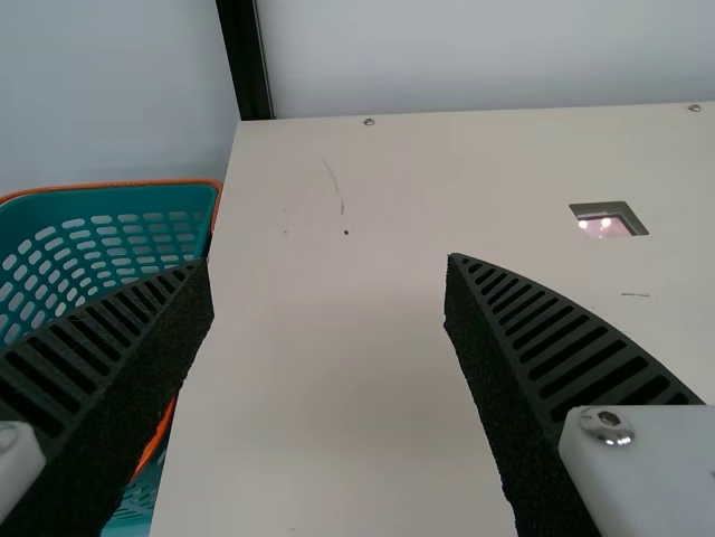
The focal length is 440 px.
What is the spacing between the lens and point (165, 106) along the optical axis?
0.60m

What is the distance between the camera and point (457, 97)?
60.8 centimetres

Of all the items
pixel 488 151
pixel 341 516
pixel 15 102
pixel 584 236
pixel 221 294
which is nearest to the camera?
pixel 341 516

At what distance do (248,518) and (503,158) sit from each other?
1.421 feet

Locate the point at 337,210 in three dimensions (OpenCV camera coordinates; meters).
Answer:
(-0.020, -0.051, 0.441)

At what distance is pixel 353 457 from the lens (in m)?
0.28

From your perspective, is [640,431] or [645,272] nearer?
[640,431]

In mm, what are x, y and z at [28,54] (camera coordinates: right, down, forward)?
(-410, -258, 538)

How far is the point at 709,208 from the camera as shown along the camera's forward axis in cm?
44.5

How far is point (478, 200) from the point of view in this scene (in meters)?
0.45

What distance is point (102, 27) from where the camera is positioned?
1.712 ft

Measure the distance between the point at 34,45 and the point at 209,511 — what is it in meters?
0.58

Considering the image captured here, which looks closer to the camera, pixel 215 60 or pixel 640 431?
pixel 640 431

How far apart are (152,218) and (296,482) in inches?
16.94

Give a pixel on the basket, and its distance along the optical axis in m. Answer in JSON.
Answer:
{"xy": [123, 185], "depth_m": 0.552}

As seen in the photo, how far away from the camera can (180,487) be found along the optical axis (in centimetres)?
27.0

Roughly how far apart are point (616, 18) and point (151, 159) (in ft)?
2.19

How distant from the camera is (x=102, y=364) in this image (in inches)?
3.43
